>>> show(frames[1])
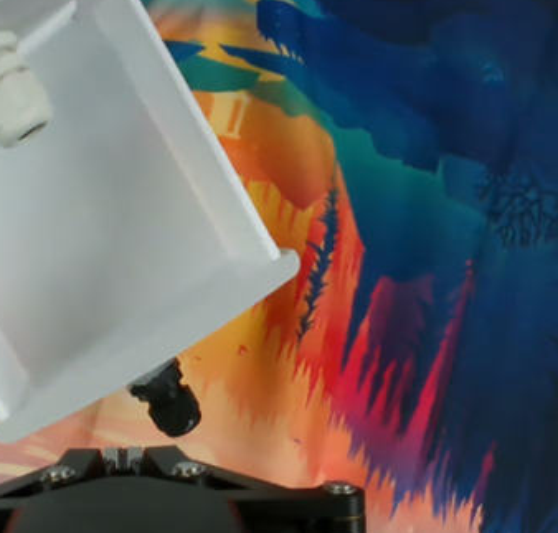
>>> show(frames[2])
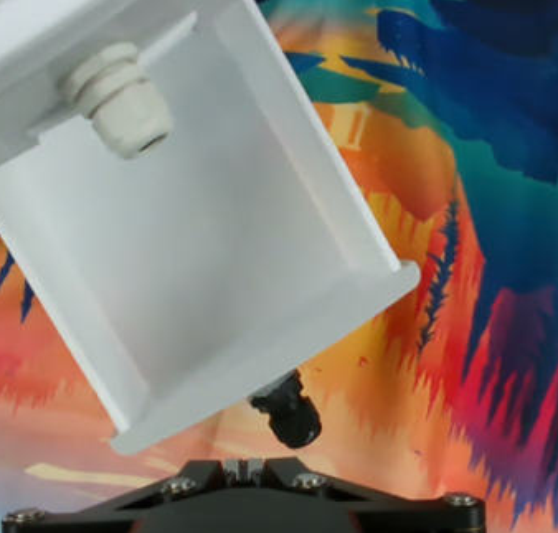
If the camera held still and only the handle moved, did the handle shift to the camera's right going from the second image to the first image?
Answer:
no
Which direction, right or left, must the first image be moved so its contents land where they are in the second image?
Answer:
right
